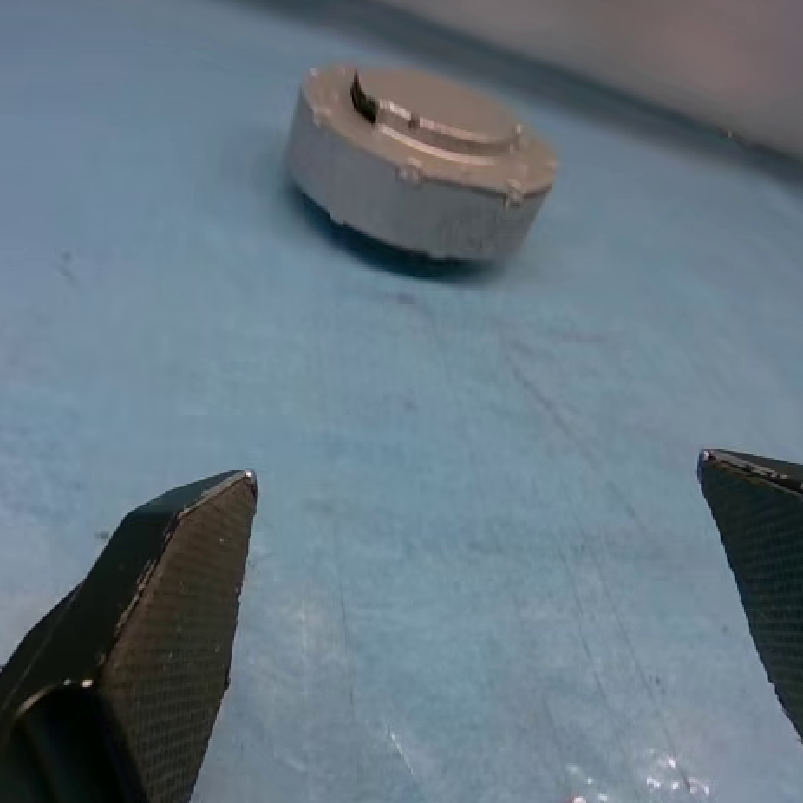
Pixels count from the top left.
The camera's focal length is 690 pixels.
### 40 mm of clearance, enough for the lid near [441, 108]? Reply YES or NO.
NO

